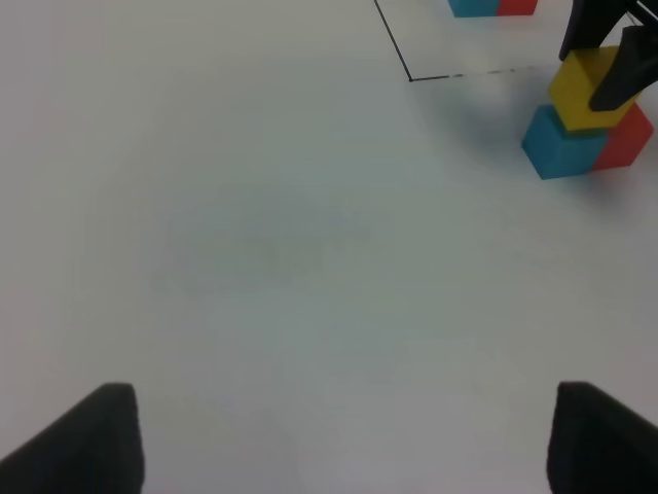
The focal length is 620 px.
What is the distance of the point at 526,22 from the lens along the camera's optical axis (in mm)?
577

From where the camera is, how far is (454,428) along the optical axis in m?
0.349

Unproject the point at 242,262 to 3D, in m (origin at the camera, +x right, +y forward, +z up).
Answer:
(-0.059, 0.395, -0.008)

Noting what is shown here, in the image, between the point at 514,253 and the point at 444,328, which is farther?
the point at 514,253

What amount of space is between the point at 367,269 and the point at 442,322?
0.058 metres

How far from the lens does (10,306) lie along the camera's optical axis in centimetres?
36.1

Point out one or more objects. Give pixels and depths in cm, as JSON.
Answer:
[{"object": "small yellow cube", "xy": [585, 92], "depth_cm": 40.6}]

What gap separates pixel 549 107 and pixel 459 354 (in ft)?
0.663

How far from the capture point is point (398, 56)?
20.87 inches

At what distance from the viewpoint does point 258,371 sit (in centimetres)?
35.5

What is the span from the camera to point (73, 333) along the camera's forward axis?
1.166ft

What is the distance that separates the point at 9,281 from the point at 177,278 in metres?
0.095

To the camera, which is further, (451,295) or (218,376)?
(451,295)

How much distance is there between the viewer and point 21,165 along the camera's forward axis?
0.419 meters

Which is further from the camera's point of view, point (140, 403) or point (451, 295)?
point (451, 295)

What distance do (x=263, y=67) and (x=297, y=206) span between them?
143 mm

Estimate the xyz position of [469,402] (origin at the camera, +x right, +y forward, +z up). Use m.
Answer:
(0.077, 0.359, -0.087)

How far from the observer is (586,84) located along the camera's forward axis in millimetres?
405
